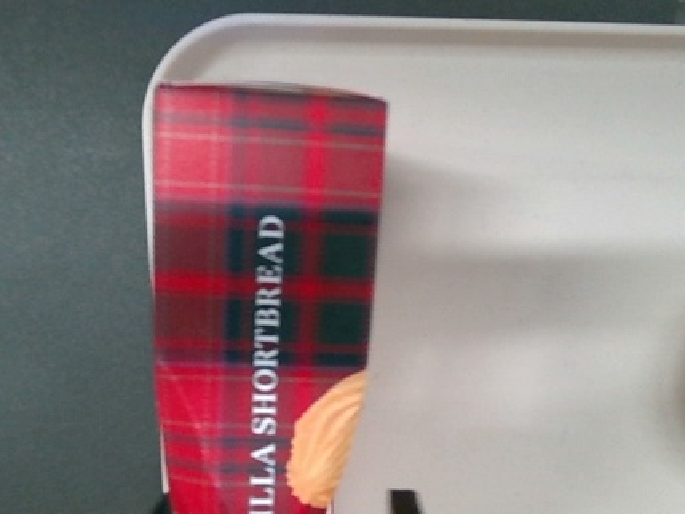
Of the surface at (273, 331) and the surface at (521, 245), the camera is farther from the surface at (521, 245).
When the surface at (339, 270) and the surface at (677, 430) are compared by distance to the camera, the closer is the surface at (339, 270).
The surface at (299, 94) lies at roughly 11 cm from the camera.
